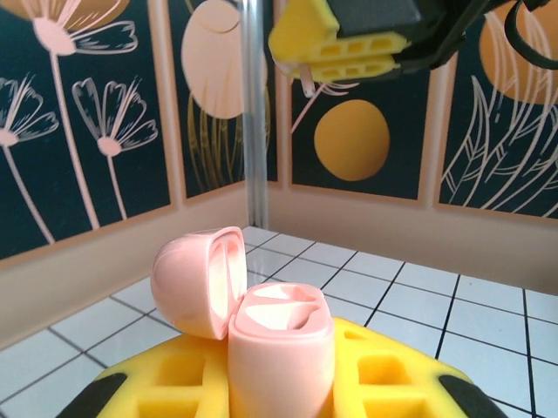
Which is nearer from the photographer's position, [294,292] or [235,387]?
[235,387]

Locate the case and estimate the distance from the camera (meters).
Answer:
(281, 344), 0.057 meters

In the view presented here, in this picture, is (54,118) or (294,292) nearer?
(294,292)

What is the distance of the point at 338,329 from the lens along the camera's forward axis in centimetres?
7.9

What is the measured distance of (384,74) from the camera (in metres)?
0.197

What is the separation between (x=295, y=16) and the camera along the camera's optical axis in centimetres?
16.0

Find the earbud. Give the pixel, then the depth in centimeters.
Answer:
(308, 79), 18.1 centimeters

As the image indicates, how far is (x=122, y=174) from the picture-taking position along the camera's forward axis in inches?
24.17

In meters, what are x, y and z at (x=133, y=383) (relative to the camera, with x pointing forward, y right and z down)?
(0.060, -0.025, 0.030)

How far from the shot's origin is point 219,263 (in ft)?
0.249

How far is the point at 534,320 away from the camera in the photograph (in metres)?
0.508

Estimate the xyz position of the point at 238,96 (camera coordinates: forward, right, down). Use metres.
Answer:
(0.843, -0.095, -0.281)

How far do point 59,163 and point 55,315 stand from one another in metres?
0.242

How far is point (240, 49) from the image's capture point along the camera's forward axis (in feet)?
2.697

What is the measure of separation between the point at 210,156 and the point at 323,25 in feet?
2.191

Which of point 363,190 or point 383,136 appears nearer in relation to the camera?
point 383,136

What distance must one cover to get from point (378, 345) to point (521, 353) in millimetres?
499

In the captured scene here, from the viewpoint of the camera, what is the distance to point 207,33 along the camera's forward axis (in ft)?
2.389

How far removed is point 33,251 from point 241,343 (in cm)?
57.5
